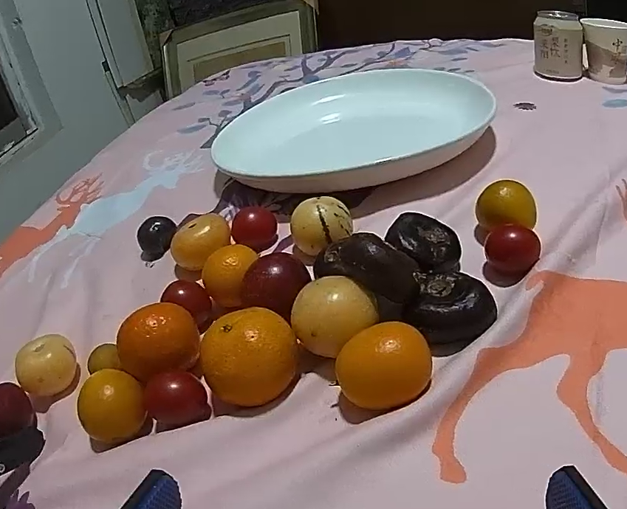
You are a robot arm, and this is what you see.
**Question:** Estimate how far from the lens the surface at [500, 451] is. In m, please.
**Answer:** about 0.155 meters

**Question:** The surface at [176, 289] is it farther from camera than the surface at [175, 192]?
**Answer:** no

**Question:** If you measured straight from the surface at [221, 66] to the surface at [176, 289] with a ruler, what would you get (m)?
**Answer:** about 1.527 meters

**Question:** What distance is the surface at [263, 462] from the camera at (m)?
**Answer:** about 0.174 meters

